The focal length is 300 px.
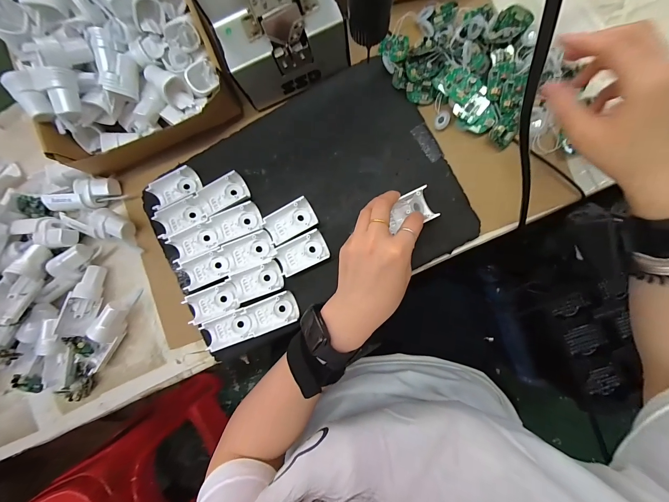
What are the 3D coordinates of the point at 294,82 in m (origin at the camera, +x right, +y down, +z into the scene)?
(-0.046, -0.194, 0.342)

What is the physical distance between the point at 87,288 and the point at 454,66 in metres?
0.501

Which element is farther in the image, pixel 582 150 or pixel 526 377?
pixel 526 377

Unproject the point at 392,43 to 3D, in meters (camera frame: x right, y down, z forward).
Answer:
(0.068, -0.243, 0.348)

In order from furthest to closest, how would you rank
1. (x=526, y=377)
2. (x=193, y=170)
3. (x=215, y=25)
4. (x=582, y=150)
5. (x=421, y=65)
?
(x=526, y=377) > (x=193, y=170) > (x=421, y=65) > (x=215, y=25) > (x=582, y=150)

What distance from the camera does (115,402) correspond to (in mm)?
383

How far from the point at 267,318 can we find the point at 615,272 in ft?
1.163

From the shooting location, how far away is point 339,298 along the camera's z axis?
0.282 metres

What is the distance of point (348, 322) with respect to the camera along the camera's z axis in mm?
270

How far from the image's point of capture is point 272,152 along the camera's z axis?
358mm

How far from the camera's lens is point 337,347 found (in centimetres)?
27.1

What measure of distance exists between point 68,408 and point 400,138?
1.750 ft

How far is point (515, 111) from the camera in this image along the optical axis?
0.312 meters

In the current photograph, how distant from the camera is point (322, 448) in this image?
0.260m

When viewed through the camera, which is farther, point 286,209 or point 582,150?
point 286,209

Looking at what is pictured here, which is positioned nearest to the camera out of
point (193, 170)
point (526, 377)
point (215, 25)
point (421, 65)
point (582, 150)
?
point (582, 150)

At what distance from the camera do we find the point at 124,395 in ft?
1.249

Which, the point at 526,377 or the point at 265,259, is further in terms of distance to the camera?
the point at 526,377

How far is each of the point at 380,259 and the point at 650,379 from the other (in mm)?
297

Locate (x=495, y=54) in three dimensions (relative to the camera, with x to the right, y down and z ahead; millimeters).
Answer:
(167, -204, 309)

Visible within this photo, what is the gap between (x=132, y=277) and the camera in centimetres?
38.6

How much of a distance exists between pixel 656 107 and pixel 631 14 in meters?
0.206

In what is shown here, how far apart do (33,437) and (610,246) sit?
0.705 m
